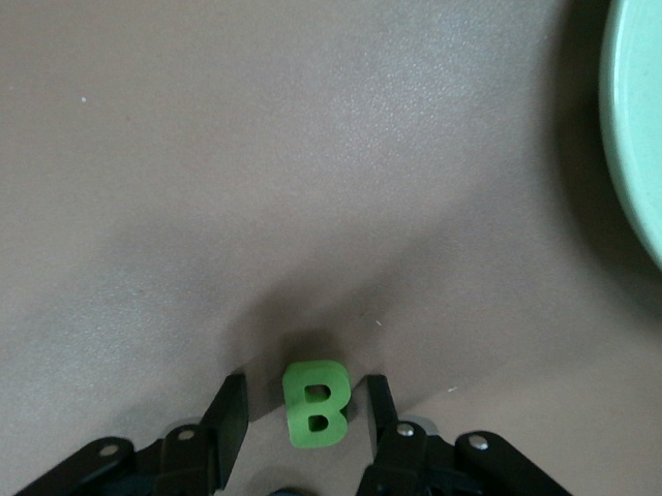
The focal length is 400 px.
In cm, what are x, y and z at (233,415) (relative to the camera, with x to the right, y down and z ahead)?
(-3.4, 5.6, 13.5)

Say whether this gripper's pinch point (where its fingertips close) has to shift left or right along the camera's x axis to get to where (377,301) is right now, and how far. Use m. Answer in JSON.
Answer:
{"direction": "right", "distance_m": 0.027}

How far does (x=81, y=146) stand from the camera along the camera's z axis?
0.14m

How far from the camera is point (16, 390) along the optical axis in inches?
6.07

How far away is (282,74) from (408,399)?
0.426ft

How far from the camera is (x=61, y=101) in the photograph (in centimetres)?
14.1

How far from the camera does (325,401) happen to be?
0.15m

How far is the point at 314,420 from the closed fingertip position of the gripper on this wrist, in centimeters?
1.4

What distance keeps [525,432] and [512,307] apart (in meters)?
0.05

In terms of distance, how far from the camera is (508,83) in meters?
0.14

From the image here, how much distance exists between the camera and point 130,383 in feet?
0.51

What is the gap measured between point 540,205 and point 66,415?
7.82 inches

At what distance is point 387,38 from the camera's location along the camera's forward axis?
13.9cm

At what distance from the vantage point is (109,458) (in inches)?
4.02

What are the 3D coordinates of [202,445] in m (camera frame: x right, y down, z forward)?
(-0.036, 0.054, 0.109)

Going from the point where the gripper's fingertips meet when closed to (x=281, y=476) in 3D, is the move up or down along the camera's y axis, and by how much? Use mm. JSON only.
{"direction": "down", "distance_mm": 32}

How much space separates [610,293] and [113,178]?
0.19 meters

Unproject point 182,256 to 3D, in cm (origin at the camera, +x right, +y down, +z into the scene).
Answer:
(-5.6, 0.3, 14.8)

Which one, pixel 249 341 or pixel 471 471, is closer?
pixel 471 471

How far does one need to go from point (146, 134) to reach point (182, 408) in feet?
0.34

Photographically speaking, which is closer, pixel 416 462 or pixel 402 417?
pixel 416 462

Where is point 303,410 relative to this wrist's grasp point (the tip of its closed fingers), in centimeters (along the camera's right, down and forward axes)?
(0.0, 0.0, -1.7)

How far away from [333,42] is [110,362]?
0.14m

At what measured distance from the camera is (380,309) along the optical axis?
0.15 metres

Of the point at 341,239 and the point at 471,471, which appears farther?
the point at 341,239
